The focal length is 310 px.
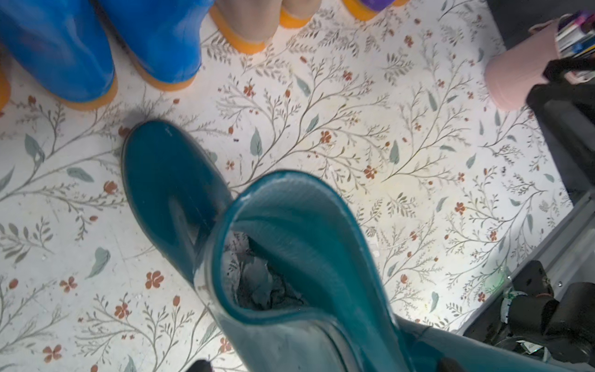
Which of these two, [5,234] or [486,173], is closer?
[5,234]

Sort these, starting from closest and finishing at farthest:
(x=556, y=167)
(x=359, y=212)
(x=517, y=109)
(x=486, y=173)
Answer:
(x=359, y=212) < (x=486, y=173) < (x=517, y=109) < (x=556, y=167)

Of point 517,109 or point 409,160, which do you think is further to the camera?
point 517,109

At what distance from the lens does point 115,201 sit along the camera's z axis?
315 mm

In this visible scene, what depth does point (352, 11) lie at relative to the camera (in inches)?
17.01

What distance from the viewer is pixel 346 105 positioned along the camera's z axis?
1.364 ft

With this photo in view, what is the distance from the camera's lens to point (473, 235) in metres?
0.458

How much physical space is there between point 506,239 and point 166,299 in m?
0.497

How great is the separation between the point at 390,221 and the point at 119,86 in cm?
34.4

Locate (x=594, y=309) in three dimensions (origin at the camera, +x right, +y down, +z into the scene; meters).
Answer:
(0.352, 0.137, 0.338)

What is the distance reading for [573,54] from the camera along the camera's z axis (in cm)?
41.1

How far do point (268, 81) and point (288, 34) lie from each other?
68 millimetres

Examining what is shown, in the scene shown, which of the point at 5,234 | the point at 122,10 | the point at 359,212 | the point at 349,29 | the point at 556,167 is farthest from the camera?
the point at 556,167

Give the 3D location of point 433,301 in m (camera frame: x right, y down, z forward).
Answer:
(0.191, 0.151, 0.417)

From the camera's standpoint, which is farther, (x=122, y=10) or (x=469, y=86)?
(x=469, y=86)

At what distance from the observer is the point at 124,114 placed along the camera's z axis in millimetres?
329

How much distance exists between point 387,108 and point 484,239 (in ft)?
0.805

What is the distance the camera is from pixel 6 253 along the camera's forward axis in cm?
28.4

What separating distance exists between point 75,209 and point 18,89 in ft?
0.364

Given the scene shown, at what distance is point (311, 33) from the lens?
0.413 metres

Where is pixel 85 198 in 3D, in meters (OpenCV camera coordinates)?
(-0.195, 0.011, 0.307)

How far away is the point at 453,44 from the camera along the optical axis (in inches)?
19.60

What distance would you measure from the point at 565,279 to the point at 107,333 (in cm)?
68.7
